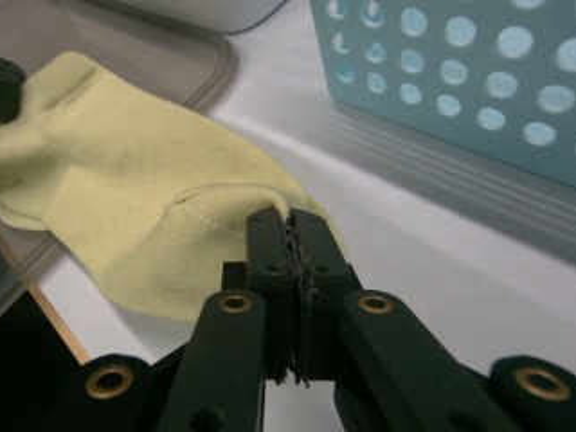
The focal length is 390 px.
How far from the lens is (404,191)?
15.9 cm

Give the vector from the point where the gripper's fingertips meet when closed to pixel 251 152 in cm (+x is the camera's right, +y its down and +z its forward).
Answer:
(-1.0, -2.8, 1.6)

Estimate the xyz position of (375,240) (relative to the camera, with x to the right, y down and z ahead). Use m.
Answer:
(0.032, 0.009, 0.150)

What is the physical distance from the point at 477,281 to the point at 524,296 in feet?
0.044

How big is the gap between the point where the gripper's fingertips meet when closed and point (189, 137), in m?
0.063

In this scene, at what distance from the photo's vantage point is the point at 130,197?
16.0 cm

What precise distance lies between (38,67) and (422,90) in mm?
271

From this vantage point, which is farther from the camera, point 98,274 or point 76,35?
point 76,35

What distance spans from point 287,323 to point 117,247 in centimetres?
9.5

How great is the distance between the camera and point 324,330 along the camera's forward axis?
0.076 metres

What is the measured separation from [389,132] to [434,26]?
0.180ft

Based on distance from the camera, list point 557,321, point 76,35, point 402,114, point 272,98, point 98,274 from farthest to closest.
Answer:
point 76,35 → point 272,98 → point 402,114 → point 98,274 → point 557,321

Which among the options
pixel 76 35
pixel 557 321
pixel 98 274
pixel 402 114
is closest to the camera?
pixel 557 321

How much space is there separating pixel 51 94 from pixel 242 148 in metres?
0.105

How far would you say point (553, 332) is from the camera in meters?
0.124

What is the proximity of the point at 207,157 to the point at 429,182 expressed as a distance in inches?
3.40

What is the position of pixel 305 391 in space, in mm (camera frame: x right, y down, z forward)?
(5, 57, 127)

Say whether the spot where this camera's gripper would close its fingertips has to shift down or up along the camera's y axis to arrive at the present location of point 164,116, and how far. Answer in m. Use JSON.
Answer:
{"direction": "up", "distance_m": 0.047}

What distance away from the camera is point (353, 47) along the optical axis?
15.4cm

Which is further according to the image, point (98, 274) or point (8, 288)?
point (8, 288)

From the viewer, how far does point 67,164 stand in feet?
0.568

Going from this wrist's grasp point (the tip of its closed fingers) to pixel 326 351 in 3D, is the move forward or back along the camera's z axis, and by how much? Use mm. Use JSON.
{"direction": "back", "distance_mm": 36}

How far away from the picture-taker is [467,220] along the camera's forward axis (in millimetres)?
147

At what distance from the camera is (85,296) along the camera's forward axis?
0.162 metres

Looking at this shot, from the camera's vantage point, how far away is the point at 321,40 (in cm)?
16.3

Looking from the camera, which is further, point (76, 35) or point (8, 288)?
point (76, 35)

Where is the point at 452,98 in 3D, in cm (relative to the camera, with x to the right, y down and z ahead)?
(5.7, -4.2, 14.4)
